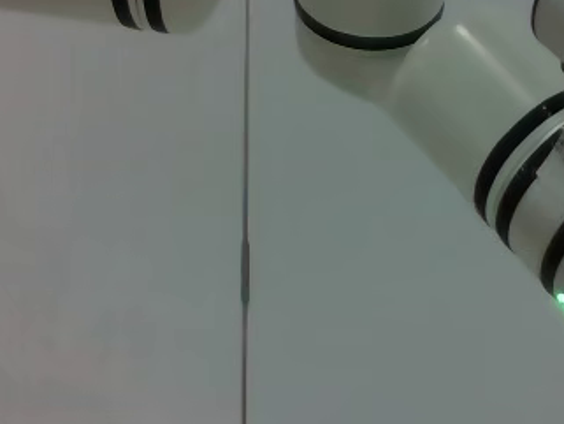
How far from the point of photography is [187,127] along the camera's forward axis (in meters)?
0.739

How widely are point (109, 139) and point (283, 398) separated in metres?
0.218

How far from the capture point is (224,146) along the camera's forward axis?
74.4cm

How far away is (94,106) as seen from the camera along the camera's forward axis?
0.728 m

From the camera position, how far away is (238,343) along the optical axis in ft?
2.467

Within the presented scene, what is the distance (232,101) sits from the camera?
2.443 feet

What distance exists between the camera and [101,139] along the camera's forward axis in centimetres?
72.9

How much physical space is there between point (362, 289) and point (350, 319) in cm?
2.3

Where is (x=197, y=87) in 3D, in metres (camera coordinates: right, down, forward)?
(-0.057, -0.085, 0.739)

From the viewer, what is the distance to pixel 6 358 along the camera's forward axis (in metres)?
0.726

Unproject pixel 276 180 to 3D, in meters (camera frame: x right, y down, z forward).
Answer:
(-0.004, -0.022, 0.752)

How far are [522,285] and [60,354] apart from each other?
33.7cm

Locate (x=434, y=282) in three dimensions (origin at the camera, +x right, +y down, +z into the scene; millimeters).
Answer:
(113, 52, 779)

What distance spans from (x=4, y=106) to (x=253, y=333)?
0.734 feet

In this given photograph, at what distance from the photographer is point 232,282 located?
75.0 cm

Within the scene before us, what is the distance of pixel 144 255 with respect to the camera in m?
0.738
